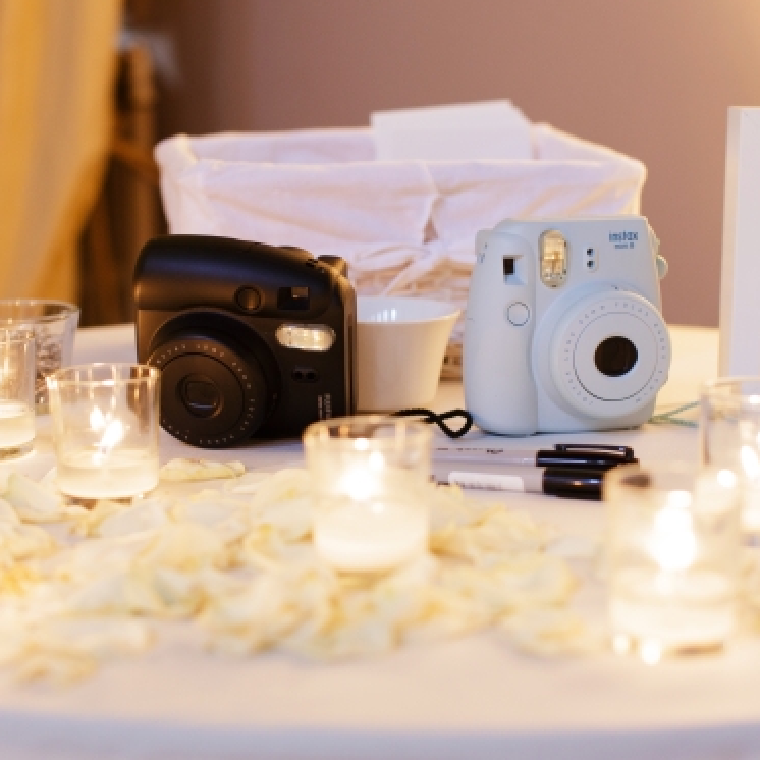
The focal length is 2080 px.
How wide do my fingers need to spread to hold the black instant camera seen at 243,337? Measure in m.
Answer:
0.115 meters.
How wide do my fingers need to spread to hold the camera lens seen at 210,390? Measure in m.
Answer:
0.067 meters.
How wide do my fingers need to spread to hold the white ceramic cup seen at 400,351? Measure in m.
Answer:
0.065 meters.
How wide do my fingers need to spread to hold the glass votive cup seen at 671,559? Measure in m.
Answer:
0.054 meters.
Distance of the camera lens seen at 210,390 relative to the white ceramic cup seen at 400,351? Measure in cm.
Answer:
11.3 centimeters.
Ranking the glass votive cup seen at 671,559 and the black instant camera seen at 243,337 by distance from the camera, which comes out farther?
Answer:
The black instant camera.
